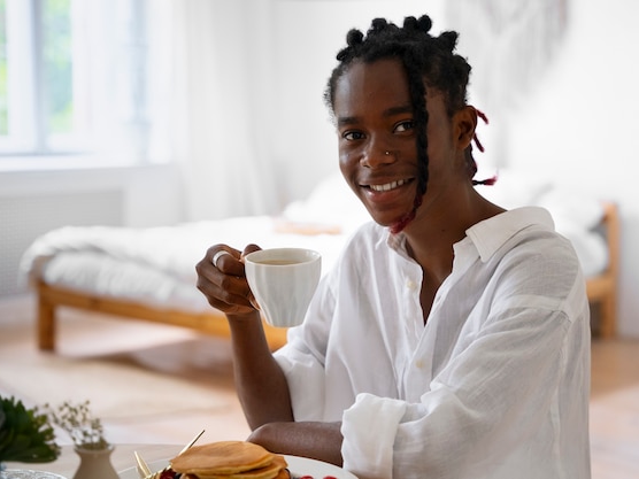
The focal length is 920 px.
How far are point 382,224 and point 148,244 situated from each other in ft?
8.73

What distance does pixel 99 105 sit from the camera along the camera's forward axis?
5194 mm

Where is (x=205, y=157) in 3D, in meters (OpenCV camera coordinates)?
(-0.67, -0.48, 5.40)

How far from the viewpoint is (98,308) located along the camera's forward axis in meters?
3.84

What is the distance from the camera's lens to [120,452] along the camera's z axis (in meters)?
1.07

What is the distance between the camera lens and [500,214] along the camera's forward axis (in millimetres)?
1193

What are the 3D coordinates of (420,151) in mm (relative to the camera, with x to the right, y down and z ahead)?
(123, -108, 1120)

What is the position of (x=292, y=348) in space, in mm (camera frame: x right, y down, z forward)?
(-41, 165, 1384)

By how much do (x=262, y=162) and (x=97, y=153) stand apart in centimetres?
99

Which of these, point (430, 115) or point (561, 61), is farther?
point (561, 61)

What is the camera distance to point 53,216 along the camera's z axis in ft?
15.8

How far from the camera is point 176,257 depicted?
11.7 ft

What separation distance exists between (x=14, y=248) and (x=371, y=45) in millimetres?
3892

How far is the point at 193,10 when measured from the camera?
5.27 meters

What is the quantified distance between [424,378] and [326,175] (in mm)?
4411

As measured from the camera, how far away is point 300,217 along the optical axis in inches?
178

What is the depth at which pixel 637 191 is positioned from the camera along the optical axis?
4.15 m

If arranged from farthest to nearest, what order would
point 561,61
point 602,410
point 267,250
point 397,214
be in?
1. point 561,61
2. point 602,410
3. point 397,214
4. point 267,250

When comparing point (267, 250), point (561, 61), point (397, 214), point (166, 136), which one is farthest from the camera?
point (166, 136)

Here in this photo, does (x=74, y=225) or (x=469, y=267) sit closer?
(x=469, y=267)

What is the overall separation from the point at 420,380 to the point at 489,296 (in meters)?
0.16

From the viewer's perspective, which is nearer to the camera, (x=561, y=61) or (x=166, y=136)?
(x=561, y=61)

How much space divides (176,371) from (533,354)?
2.84 meters
